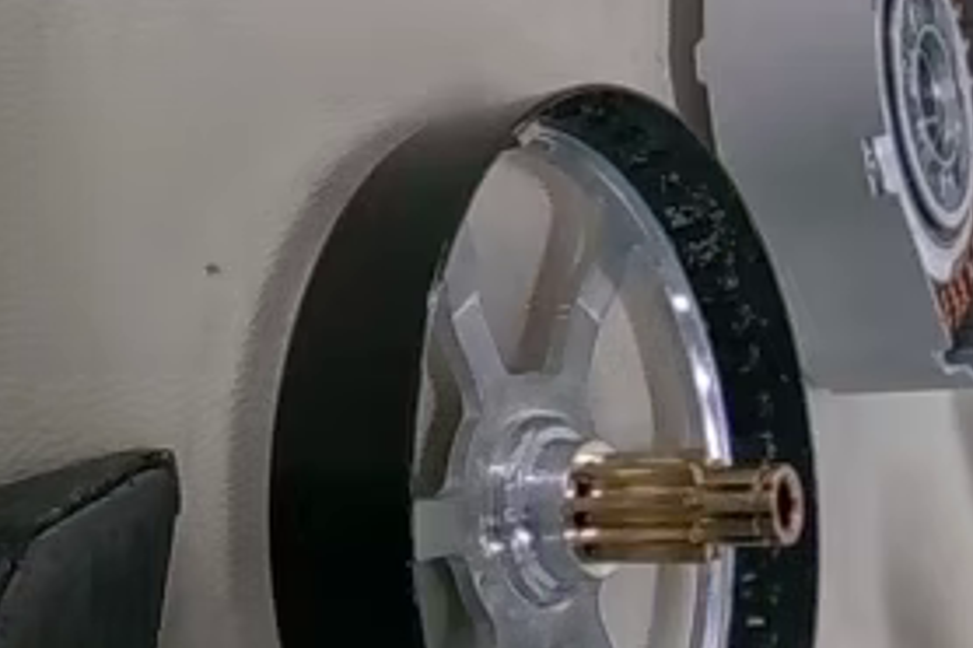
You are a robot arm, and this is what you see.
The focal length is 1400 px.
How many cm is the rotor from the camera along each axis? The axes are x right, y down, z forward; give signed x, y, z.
(0.8, 1.9, 13.5)

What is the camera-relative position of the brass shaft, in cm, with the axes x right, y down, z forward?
(1.9, 1.7, 13.2)

